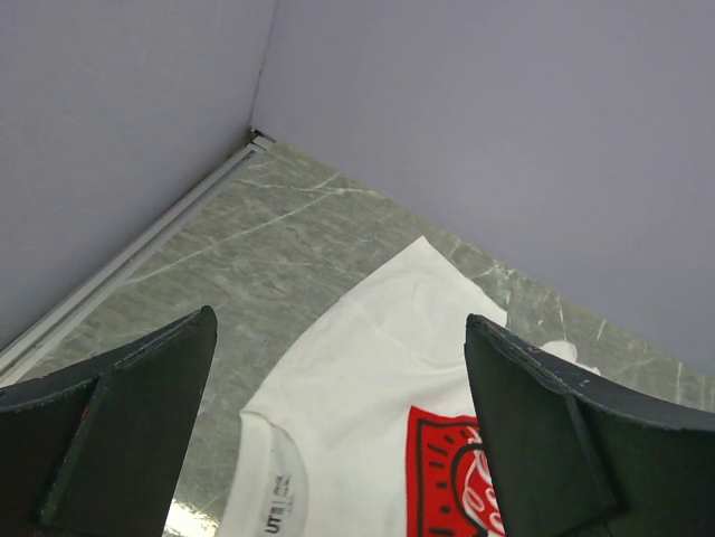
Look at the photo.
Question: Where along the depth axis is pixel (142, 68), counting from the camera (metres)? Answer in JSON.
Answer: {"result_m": 0.410}

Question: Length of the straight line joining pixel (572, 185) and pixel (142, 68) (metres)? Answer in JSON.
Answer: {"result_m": 0.556}

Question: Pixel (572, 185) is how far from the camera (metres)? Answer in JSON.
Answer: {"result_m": 0.619}

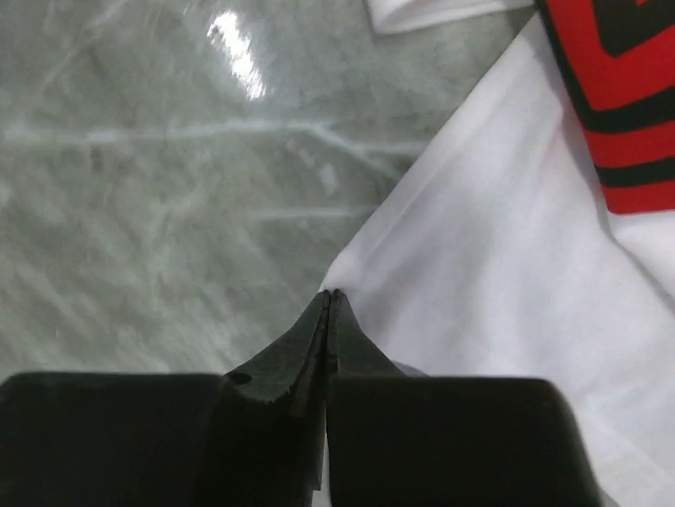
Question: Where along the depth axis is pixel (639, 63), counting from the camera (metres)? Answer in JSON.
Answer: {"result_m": 0.090}

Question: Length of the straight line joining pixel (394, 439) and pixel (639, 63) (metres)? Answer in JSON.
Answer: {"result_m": 0.101}

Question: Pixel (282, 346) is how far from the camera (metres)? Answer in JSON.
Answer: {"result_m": 0.094}

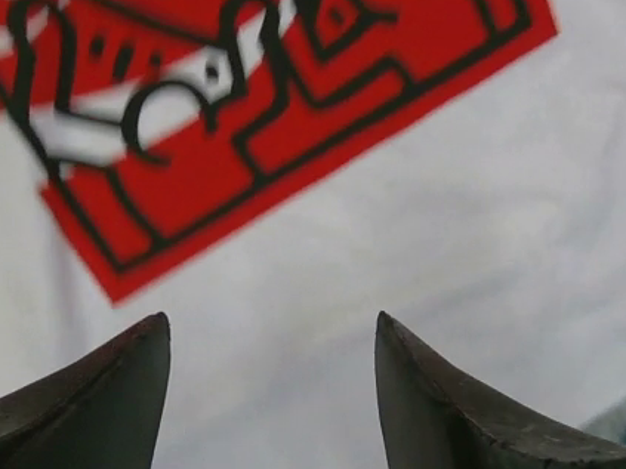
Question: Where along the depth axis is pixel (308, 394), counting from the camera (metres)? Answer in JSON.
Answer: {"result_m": 0.309}

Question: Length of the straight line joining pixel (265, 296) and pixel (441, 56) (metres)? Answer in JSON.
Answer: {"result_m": 0.144}

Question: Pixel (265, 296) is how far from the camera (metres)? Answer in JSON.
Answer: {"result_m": 0.291}

